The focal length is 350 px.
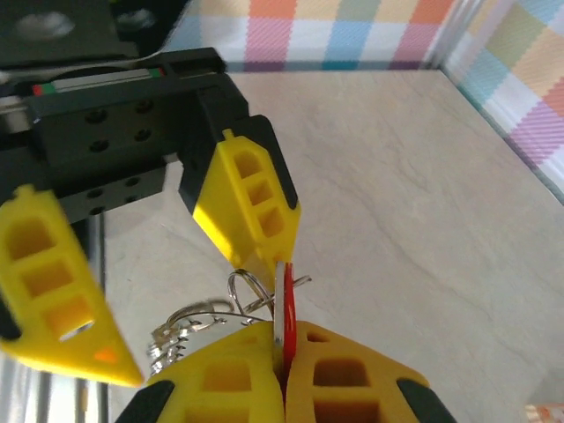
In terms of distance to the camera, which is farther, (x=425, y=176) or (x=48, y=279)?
(x=425, y=176)

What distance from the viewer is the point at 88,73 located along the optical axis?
12.3cm

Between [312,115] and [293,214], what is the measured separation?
50.2 cm

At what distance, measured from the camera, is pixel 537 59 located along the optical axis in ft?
2.032

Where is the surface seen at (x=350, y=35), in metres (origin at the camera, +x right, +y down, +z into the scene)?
(0.151, -0.368, 0.716)

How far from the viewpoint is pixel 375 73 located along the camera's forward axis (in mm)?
728

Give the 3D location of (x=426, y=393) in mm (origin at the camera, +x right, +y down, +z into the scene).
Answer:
(25, 31, 58)

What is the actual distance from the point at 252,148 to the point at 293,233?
0.037m

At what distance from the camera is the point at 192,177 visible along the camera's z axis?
0.158 meters

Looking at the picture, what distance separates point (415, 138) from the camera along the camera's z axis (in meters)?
0.618

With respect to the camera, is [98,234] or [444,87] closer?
[98,234]

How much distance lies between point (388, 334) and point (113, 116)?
1.224 ft

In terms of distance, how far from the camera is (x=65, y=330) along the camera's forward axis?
9.8 centimetres

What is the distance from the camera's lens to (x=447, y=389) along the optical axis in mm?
368

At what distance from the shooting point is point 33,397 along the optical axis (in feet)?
0.998

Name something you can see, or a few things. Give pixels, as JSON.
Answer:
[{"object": "key", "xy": [288, 304]}, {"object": "silver keyring", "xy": [189, 319]}]

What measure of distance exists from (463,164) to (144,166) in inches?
23.24

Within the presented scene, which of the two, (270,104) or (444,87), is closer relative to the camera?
(270,104)
